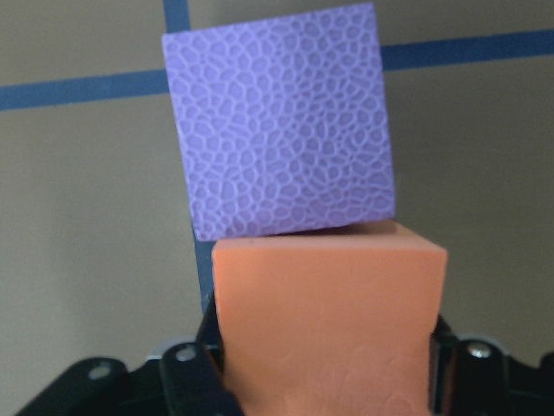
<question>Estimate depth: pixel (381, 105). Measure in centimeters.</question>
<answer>11.5cm</answer>
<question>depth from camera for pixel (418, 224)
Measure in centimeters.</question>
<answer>19.4cm</answer>
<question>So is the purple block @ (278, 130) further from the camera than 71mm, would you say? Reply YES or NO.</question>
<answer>YES</answer>
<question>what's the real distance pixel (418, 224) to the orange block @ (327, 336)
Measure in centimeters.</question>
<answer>9.3cm</answer>
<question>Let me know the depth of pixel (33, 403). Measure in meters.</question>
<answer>0.094m</answer>
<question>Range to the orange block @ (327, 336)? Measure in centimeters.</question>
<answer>12.0cm</answer>
